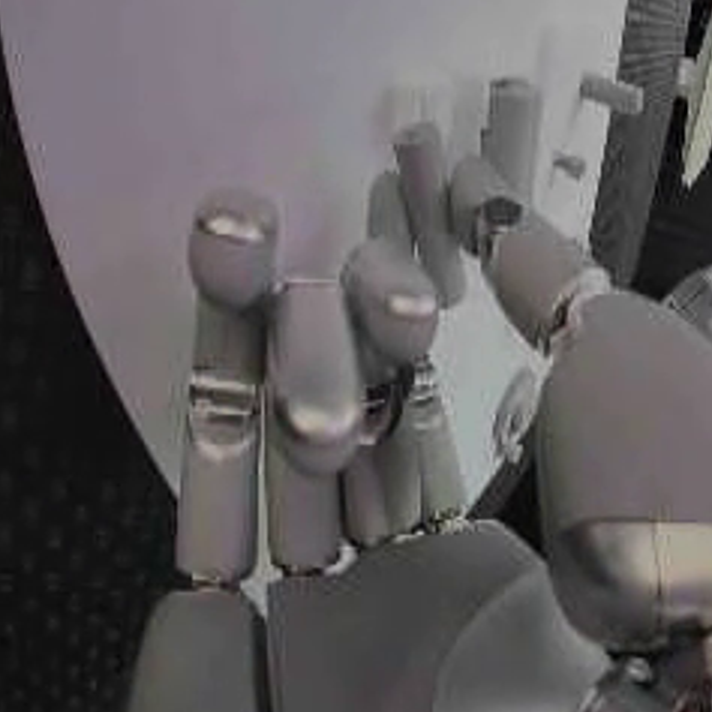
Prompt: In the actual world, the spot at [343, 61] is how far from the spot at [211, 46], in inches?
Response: Just about 1.8 inches.

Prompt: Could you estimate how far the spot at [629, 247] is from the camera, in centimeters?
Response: I'd estimate 53.0 centimeters.

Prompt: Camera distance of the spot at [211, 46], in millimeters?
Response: Maybe 93 millimeters.

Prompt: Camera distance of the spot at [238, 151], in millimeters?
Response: The camera is 112 millimeters from the spot at [238, 151].

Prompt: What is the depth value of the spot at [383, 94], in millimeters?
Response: The depth is 133 millimeters.

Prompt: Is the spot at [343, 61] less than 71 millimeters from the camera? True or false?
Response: false

